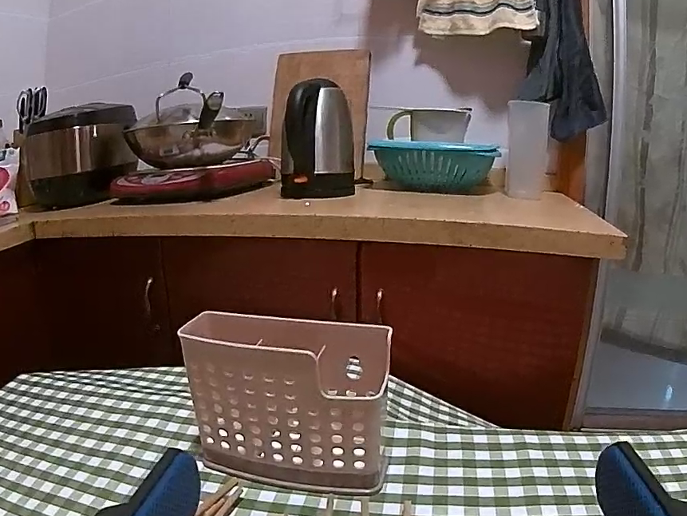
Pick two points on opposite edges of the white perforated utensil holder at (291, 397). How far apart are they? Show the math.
True size ~ 15.7 cm
Edge pixels: (275, 485), (288, 318)
Size in the image = sqrt((288 - 275)**2 + (485 - 318)**2) = 168 px
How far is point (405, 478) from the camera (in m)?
0.452
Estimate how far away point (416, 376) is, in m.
0.809
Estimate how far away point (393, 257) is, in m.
0.742
